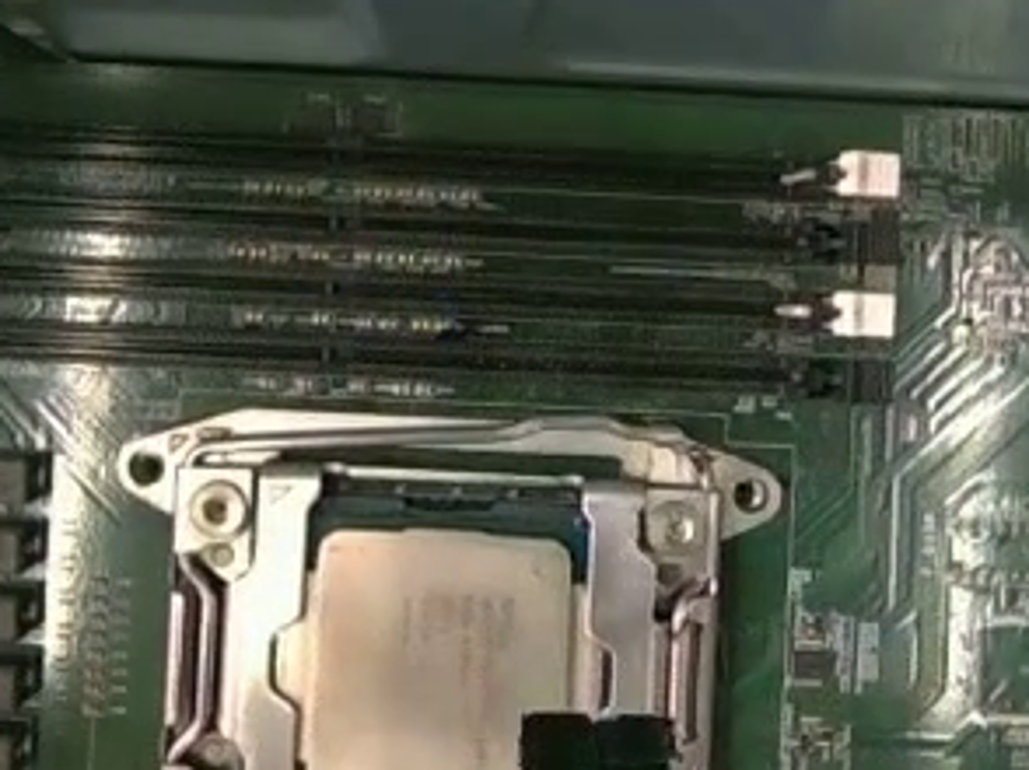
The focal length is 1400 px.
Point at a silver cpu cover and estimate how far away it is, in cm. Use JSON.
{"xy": [393, 582], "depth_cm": 20.8}
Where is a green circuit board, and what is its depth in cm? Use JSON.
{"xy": [1009, 589], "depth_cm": 21.9}
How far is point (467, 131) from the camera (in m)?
0.22
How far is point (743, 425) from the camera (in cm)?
21.8
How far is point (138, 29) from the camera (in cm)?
20.8
